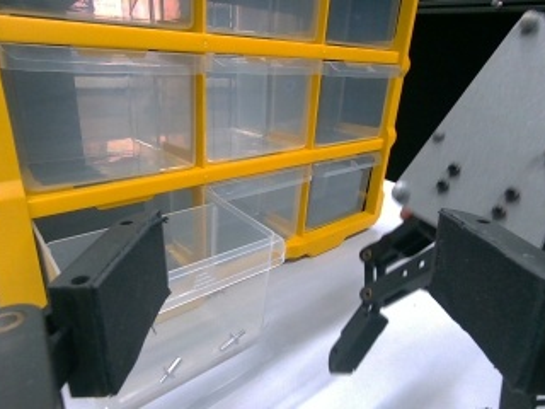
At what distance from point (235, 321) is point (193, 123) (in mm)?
144

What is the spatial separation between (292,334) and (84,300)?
25.3cm

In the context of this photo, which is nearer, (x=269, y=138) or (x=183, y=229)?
(x=183, y=229)

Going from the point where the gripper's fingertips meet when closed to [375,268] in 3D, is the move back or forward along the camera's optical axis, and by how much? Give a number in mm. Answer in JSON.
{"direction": "forward", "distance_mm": 93}

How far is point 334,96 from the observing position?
0.362 metres

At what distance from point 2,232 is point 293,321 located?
0.709 feet

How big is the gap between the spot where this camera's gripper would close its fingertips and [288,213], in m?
0.266

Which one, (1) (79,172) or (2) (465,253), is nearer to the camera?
(2) (465,253)

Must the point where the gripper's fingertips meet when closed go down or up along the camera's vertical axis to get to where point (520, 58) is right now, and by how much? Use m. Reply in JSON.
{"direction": "up", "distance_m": 0.058}

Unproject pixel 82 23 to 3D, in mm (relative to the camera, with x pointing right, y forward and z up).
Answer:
(-104, 200, 99)

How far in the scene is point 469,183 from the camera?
0.131m

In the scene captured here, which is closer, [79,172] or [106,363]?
[106,363]

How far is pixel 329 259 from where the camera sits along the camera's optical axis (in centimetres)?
40.6

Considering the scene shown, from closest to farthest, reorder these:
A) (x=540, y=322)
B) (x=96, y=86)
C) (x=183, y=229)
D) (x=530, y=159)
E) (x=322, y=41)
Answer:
(x=540, y=322)
(x=530, y=159)
(x=96, y=86)
(x=183, y=229)
(x=322, y=41)

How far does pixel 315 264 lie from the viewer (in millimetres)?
394

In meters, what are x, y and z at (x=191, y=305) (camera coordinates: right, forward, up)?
(-0.045, 0.204, -0.056)

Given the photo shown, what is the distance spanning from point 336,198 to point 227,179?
162 millimetres

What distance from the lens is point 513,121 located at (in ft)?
0.412

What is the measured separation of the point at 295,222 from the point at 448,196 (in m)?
0.258

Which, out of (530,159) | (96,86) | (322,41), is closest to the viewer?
(530,159)

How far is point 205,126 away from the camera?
0.277 metres

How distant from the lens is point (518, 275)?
7.0 cm

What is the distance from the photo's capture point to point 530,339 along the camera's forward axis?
67 millimetres

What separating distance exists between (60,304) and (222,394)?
207 millimetres

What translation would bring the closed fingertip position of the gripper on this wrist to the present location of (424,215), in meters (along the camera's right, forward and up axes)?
(0.048, 0.025, 0.003)

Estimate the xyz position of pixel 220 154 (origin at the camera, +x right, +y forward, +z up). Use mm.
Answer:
(-42, 299, 41)

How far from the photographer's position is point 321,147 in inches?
14.49
